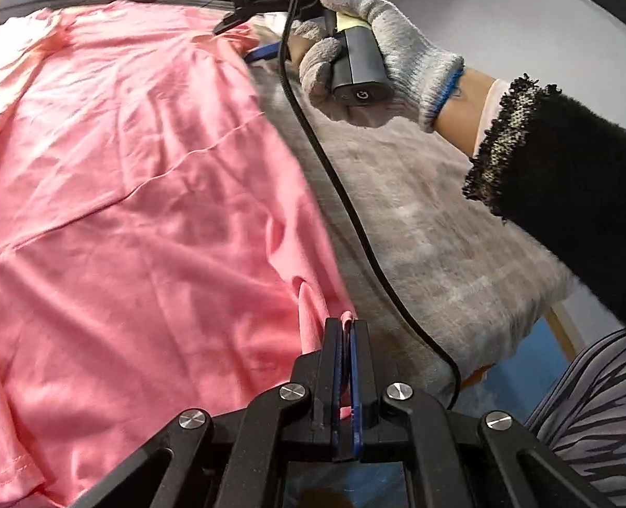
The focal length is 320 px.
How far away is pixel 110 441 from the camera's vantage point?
9.5 centimetres

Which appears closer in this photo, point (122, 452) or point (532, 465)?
point (532, 465)

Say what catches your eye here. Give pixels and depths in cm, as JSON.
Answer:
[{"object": "pink shirt", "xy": [124, 210], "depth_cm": 16.7}]

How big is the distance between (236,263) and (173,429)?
11.2 cm

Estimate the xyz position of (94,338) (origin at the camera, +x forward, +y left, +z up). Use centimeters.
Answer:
(11.9, 10.1, -3.8)

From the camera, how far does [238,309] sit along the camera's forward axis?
15.7 centimetres

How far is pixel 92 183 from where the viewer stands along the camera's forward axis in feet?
0.552

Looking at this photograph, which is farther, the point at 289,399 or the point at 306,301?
the point at 306,301

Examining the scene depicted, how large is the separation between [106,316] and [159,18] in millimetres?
476

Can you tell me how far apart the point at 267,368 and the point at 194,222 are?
92 millimetres

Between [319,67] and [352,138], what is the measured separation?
13.9 cm

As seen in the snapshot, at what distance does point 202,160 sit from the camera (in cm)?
20.3

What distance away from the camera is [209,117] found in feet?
0.754

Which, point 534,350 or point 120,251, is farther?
point 534,350

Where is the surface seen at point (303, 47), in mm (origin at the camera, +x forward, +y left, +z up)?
(174, 9, 131)

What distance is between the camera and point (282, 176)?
0.206 metres

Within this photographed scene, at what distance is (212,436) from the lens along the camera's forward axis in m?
0.067

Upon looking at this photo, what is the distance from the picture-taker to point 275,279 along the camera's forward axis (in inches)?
6.65
